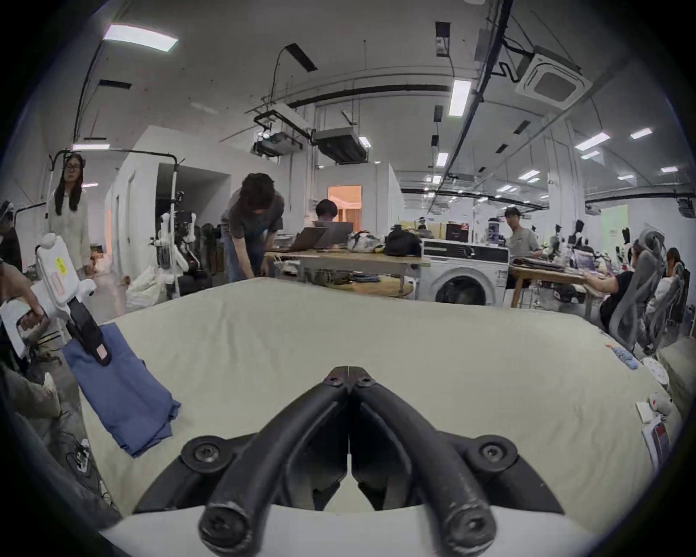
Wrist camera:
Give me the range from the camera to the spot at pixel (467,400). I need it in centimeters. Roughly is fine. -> 31 cm
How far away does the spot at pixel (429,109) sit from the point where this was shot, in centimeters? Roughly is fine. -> 485 cm
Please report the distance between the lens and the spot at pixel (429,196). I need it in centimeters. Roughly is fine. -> 752 cm
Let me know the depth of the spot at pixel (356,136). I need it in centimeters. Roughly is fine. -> 468 cm
